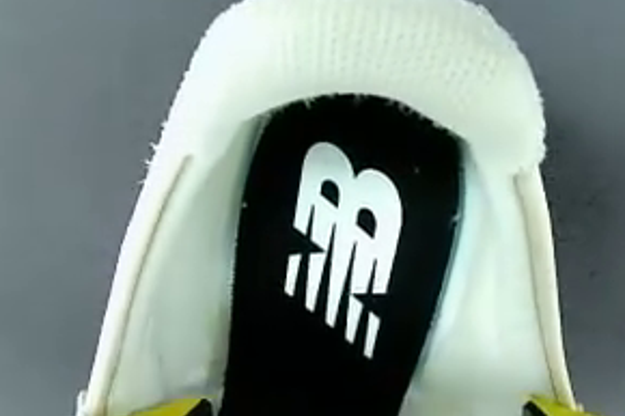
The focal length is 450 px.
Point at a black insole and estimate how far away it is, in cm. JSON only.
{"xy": [330, 414], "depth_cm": 13.1}
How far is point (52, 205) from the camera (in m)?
0.154
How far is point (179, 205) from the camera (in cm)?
8.7
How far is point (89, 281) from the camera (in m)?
0.162
